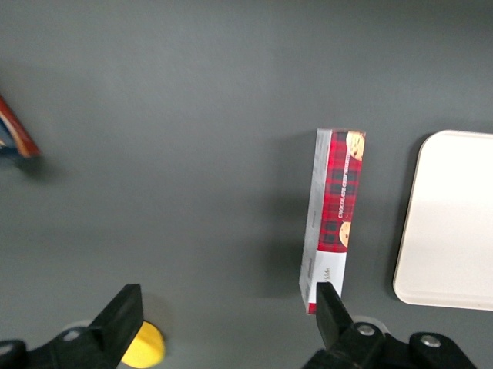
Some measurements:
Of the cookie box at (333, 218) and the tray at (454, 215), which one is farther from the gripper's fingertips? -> The tray
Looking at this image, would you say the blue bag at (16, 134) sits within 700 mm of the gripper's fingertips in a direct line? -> Yes
